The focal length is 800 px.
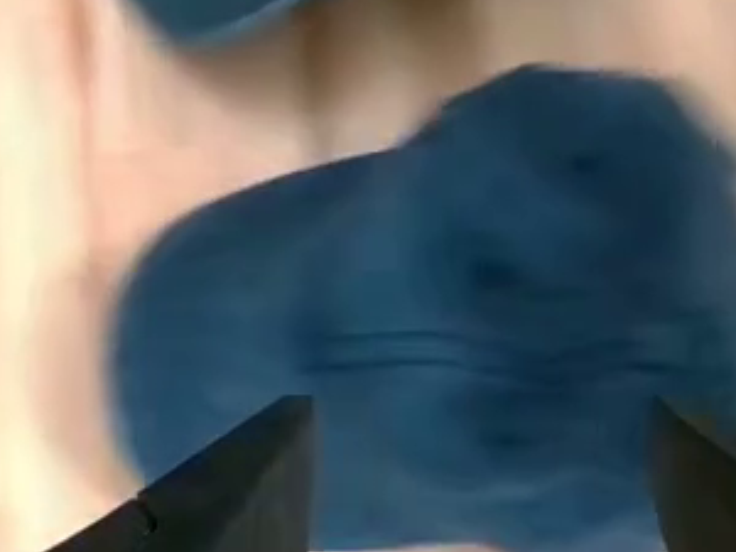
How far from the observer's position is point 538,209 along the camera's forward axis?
11.09 inches

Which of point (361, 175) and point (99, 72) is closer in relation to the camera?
point (361, 175)

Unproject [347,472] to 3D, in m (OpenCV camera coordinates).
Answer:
(-0.007, 0.072, 0.291)

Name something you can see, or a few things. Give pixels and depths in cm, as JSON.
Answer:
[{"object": "blue cap", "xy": [452, 325], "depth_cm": 28.5}]

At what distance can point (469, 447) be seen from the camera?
0.261 meters

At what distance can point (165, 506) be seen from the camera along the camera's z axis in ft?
0.237

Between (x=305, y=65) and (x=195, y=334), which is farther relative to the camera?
(x=305, y=65)

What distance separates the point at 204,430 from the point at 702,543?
0.791ft

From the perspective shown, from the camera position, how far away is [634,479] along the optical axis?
247mm

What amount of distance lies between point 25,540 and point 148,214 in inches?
5.70

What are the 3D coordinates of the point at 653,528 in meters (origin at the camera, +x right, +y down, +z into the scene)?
(0.095, 0.084, 0.256)

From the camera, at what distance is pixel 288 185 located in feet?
1.116

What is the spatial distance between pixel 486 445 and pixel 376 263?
2.98 inches

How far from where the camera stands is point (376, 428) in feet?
0.887

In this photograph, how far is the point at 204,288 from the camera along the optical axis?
12.37 inches

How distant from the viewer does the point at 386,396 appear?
27.2 centimetres

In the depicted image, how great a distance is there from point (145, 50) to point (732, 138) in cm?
26.6

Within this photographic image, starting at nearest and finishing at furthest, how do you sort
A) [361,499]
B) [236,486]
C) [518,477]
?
[236,486]
[518,477]
[361,499]
